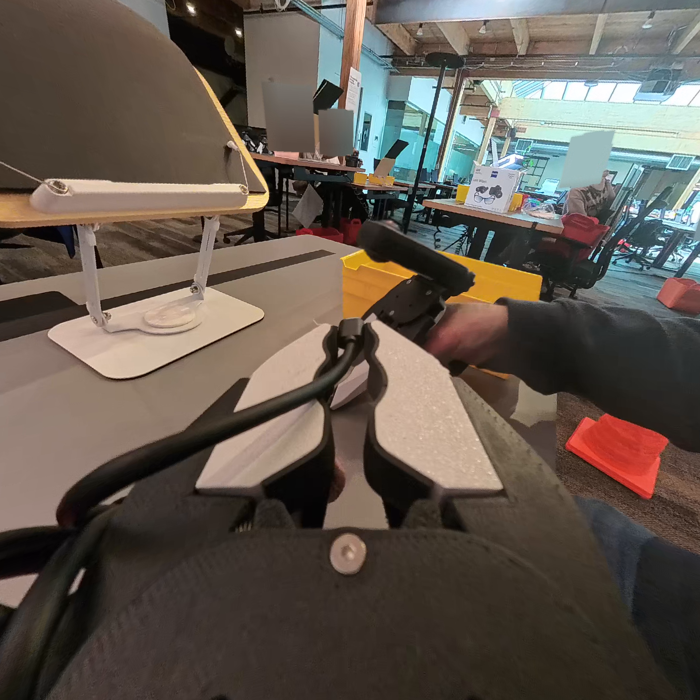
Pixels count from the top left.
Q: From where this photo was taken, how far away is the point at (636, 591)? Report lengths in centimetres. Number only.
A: 23.1
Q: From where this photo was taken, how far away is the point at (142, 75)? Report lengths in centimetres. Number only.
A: 34.5
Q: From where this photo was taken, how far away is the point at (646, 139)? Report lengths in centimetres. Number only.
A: 499.2
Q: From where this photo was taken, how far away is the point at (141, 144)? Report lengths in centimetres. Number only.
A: 31.0
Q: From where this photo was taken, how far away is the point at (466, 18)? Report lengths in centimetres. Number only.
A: 325.3
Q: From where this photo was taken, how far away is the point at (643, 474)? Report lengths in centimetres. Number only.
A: 115.8
